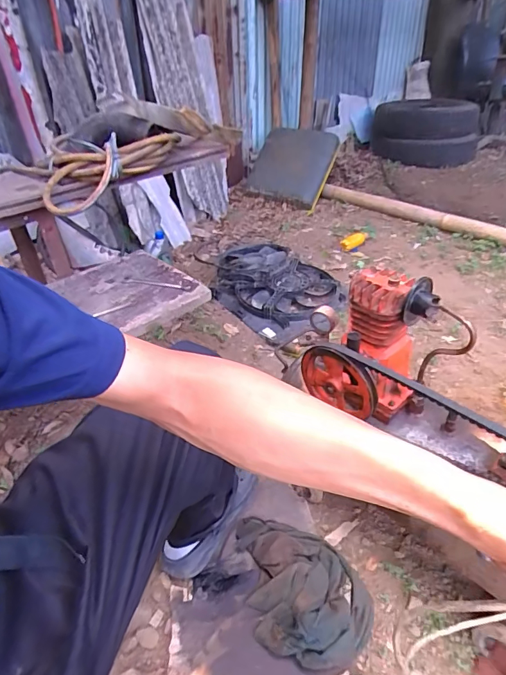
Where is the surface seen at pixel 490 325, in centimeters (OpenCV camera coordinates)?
(84.6, -4.2, 152.4)

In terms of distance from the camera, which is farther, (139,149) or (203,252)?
(203,252)

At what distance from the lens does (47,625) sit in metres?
0.39

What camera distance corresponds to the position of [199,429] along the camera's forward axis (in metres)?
0.34

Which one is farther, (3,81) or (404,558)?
(3,81)

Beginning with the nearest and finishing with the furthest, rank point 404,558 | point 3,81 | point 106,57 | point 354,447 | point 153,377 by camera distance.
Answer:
point 354,447, point 153,377, point 404,558, point 3,81, point 106,57

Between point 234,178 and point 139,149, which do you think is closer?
point 139,149

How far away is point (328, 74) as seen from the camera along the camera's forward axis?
2.40 metres

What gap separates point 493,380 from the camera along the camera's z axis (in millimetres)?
1288

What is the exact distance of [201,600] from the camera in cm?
82.0

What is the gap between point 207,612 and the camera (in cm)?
80.2

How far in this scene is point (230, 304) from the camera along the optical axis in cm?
168.2

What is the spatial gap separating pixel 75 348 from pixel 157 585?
29.78 inches

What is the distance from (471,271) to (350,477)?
181.6cm

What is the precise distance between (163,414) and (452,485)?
0.21 meters

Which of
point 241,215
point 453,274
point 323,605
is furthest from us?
point 241,215

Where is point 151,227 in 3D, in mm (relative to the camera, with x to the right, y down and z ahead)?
(-465, -503, 1951)

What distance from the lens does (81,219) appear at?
70.09 inches

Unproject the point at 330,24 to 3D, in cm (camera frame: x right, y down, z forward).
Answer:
(38.5, -155.7, 212.5)

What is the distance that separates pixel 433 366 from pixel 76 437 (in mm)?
1143

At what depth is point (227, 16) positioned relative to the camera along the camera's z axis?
5.927 feet

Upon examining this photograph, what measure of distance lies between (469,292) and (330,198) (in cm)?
106.3

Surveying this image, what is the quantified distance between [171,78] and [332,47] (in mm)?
1044
